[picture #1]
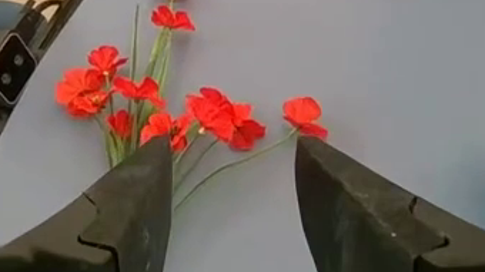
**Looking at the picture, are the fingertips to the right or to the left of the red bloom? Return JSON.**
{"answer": "right"}

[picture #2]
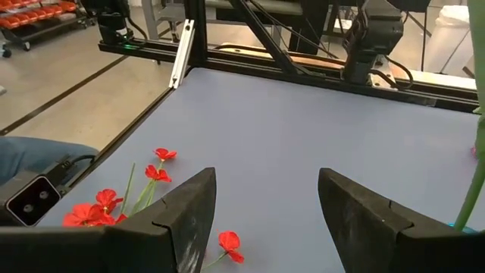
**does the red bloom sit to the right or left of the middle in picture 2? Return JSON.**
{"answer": "left"}

